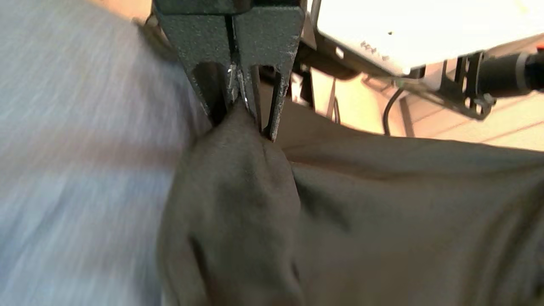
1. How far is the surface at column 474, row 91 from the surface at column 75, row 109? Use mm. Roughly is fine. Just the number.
559
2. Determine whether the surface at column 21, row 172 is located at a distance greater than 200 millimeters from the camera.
No
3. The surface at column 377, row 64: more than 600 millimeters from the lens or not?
No
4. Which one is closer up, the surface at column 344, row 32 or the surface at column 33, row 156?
surface at column 33, row 156
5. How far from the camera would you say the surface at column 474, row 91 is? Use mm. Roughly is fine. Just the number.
460
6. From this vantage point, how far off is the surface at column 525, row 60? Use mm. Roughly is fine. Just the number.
410
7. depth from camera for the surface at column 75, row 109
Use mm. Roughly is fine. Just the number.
132
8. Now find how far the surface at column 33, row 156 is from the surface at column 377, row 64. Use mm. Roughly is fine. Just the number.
401
